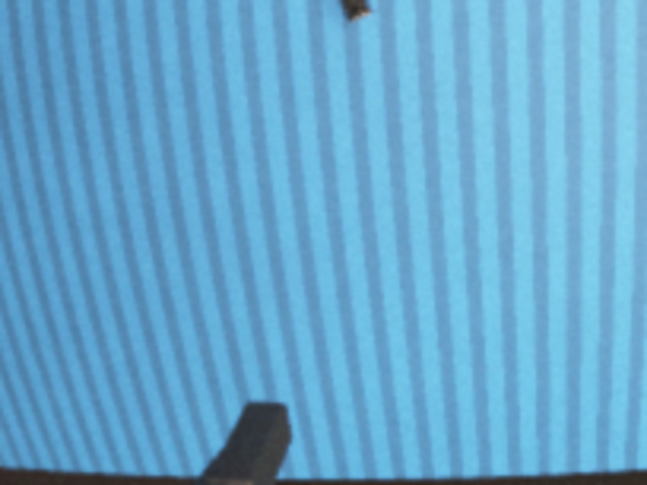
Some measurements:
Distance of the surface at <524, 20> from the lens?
Around 26.7 centimeters
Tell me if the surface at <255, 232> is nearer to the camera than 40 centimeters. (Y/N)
Y
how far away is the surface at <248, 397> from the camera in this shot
Around 35.0 centimeters
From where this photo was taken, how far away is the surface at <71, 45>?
Around 31.1 centimeters
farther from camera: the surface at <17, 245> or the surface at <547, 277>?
The surface at <17, 245>
